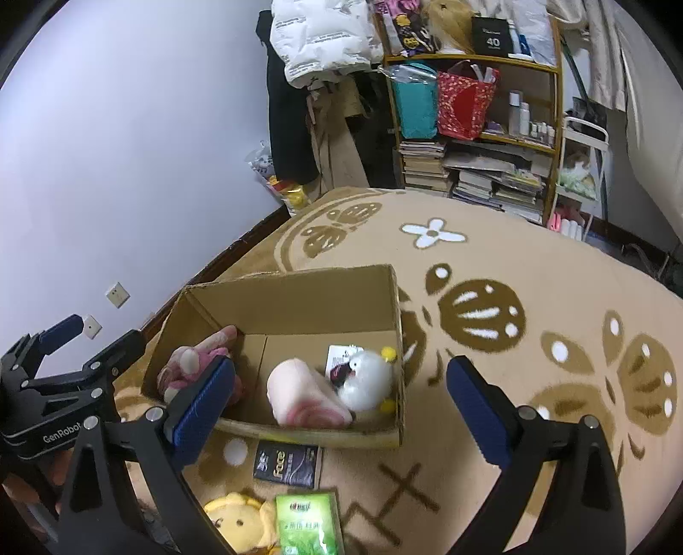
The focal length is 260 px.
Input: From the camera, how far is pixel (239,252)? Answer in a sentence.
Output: Pixel (239,252) appears at a camera distance of 1.243 m.
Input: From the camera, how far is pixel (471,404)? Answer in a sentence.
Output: Pixel (471,404) appears at a camera distance of 0.080 m.
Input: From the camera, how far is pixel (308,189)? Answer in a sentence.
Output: Pixel (308,189) appears at a camera distance of 1.139 m.
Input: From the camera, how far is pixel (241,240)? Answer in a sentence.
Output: Pixel (241,240) appears at a camera distance of 1.235 m.
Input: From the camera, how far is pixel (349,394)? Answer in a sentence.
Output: Pixel (349,394) appears at a camera distance of 0.226 m.
